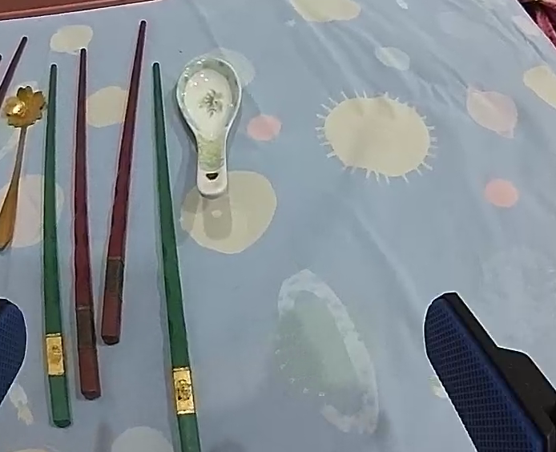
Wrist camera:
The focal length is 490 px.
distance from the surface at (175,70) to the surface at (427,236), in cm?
18.6

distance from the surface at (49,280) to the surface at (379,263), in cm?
15.0

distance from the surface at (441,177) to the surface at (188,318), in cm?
14.8

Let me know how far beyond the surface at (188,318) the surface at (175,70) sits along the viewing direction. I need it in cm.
9.6

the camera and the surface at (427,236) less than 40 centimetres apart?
yes

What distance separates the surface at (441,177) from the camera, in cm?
25.4

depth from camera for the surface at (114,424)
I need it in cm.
17.7

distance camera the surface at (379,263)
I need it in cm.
22.3

